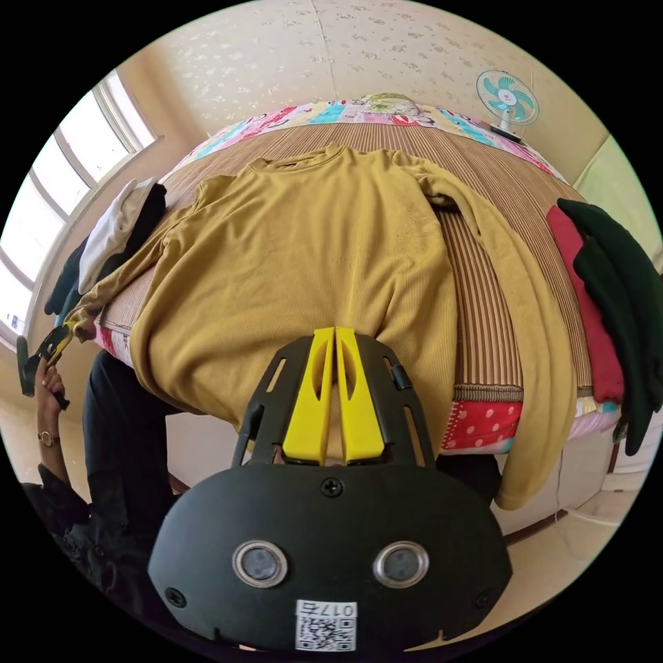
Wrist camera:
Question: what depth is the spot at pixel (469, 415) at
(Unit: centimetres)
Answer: The camera is 17.1 cm from the spot at pixel (469, 415).

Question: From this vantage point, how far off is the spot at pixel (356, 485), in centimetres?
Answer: 4.4 cm, roughly.

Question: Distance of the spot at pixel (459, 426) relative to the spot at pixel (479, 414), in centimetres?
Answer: Roughly 2.7 cm in a straight line.

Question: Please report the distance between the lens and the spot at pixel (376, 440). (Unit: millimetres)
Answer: 62 mm, roughly.

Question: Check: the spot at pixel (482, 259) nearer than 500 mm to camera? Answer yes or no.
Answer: Yes.

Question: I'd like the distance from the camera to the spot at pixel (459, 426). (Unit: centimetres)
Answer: Somewhere near 17.3 cm.

